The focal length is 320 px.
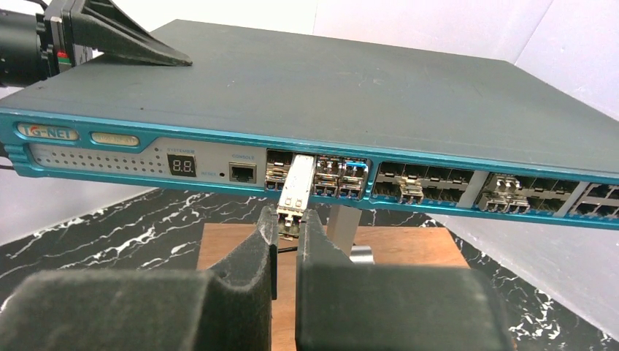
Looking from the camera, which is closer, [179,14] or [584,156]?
[584,156]

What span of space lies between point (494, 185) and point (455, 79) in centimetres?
16.7

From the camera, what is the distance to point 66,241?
462 millimetres

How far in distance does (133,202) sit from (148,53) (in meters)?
0.374

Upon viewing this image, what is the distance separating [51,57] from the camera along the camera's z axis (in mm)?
235

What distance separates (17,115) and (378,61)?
11.52 inches

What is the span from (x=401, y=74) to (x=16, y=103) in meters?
0.284

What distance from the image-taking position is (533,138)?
8.50 inches

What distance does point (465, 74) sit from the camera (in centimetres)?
33.0

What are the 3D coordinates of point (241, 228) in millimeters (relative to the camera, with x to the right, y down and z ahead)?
(-112, 81, 517)

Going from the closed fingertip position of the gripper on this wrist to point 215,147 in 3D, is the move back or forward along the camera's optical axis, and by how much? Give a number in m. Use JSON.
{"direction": "forward", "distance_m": 0.029}

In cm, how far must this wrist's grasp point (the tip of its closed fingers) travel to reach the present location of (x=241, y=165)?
5.5

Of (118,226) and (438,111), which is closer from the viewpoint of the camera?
(438,111)

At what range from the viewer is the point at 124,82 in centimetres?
21.2

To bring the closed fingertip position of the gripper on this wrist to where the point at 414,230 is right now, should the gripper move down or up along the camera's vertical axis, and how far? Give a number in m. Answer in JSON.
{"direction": "down", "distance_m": 0.077}

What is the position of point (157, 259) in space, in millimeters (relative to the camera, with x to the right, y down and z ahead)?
(-224, 119, 461)

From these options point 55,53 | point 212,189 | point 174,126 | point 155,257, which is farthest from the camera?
point 155,257

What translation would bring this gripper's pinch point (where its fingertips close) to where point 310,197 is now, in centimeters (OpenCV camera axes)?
(0.8, -0.6, 4.5)

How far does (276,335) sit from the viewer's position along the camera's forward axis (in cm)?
8.1

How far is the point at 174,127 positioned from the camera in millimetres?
171

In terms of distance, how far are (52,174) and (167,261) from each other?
303 millimetres

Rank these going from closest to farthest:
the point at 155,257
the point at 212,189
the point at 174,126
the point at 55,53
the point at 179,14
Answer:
the point at 174,126 < the point at 212,189 < the point at 55,53 < the point at 155,257 < the point at 179,14

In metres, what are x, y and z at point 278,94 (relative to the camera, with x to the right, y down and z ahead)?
(-0.022, -0.059, 0.224)

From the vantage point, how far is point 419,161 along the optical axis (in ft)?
0.591

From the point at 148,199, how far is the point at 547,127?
56.5 cm

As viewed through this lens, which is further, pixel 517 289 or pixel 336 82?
pixel 517 289

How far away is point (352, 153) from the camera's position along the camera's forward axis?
0.579ft
